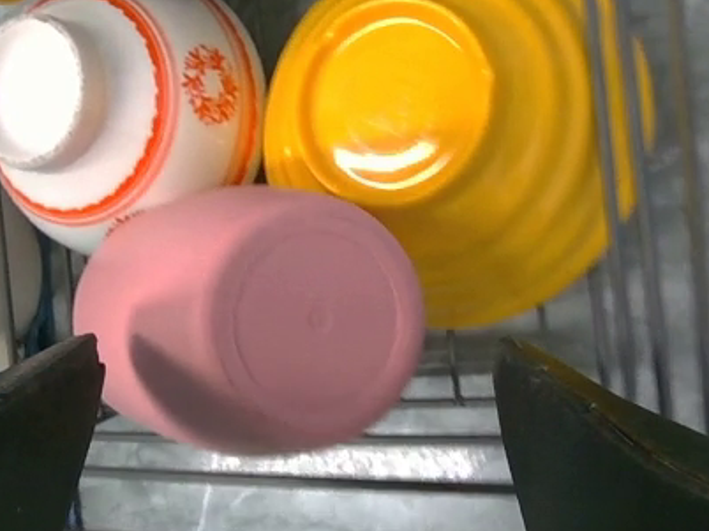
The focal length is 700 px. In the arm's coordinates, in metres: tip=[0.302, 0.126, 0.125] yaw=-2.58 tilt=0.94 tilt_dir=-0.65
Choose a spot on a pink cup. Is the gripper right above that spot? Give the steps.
Pink cup: pixel (253, 313)
Spot straight below the gripper: (294, 355)
Offset right in the picture ≈ -0.001 m
Offset up in the picture ≈ 0.010 m
Picture right, in the arm's axes = (cos(yaw), sin(yaw)) = (cos(-2.58), sin(-2.58)) = (-0.846, -0.533)
Picture up, in the arm's axes = (-sin(yaw), cos(yaw)) = (0.533, -0.846)
Move = offset right × picture right + offset up × picture up = -0.001 × (-0.846, -0.533) + 0.010 × (0.533, -0.846) = (0.006, -0.008) m
Goal = tip + move = (0.302, 0.126) + (0.006, -0.008) = (0.308, 0.118) m
Length of the move = √(0.006² + (-0.008)²) = 0.010 m
Lined up (within 0.02 m)? 0.010 < 0.02, so yes
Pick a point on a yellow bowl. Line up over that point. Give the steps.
Yellow bowl: pixel (432, 83)
Spot straight below the gripper: (294, 355)
Offset right in the picture ≈ 0.019 m
Offset up in the picture ≈ 0.065 m
Picture right, in the arm's axes = (cos(yaw), sin(yaw)) = (cos(-2.58), sin(-2.58)) = (-0.846, -0.533)
Picture up, in the arm's axes = (-sin(yaw), cos(yaw)) = (0.533, -0.846)
Move = offset right × picture right + offset up × picture up = 0.019 × (-0.846, -0.533) + 0.065 × (0.533, -0.846) = (0.019, -0.065) m
Goal = tip + move = (0.302, 0.126) + (0.019, -0.065) = (0.321, 0.061) m
Length of the move = √(0.019² + (-0.065)²) = 0.068 m
Lined up before the move (within 0.02 m)? 0.068 ≥ 0.02, so no
